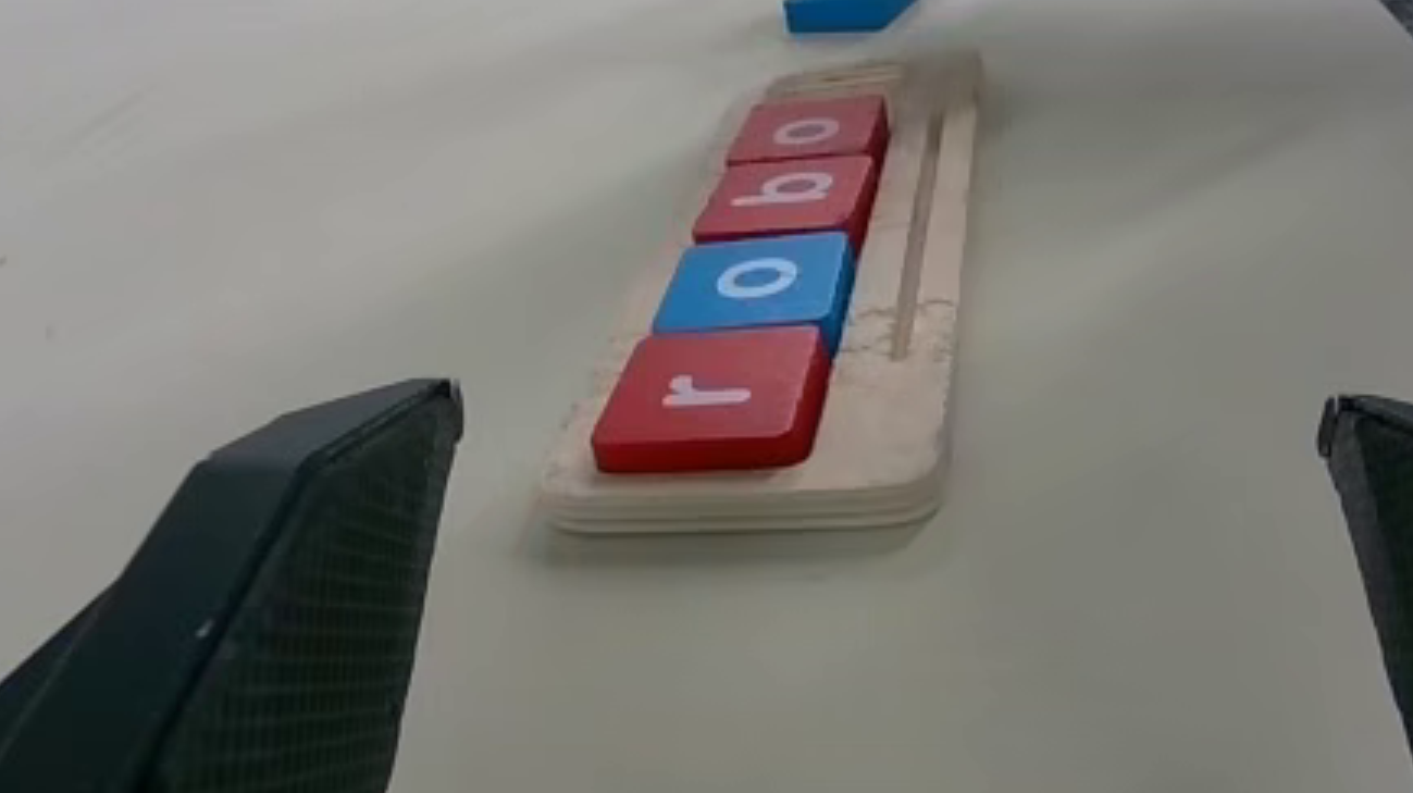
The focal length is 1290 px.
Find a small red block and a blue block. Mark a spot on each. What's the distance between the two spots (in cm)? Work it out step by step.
Small red block: pixel (732, 396), depth ≈ 19.6 cm
Blue block: pixel (755, 282), depth ≈ 22.5 cm
Offset across the image ≈ 1.9 cm
Depth offset = 22.5 − 19.6 = 2.9 cm
Distance = √(offset across the image² + depth offset²) = √(1.9² + 2.9²) = 3.5 cm
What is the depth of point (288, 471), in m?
0.074
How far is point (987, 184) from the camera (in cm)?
27.1
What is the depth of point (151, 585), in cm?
6.6
